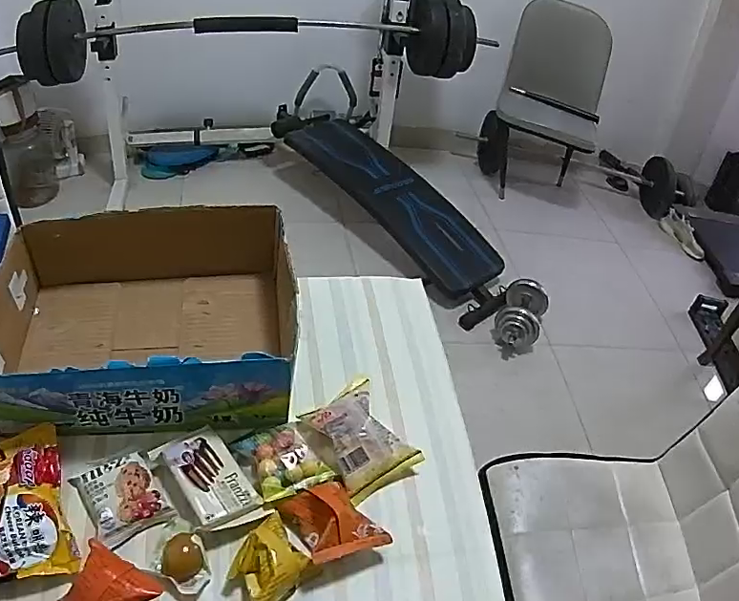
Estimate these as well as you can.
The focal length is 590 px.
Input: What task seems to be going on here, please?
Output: It looks like packaged snacks are being packed into or taken out of an open box on a table.
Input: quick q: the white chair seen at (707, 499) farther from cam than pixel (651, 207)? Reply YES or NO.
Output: NO
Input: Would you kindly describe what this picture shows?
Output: The picture shows a table with an open cardboard box and assorted packaged snacks, in a tiled room with weights, an exercise bench and pale seats.
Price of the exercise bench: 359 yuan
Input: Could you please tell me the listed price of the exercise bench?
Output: 359 yuan
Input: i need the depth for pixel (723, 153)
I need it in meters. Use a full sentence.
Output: The camera is separated from pixel (723, 153) by 2.80 m.
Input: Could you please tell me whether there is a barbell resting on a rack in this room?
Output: Yes, there is.
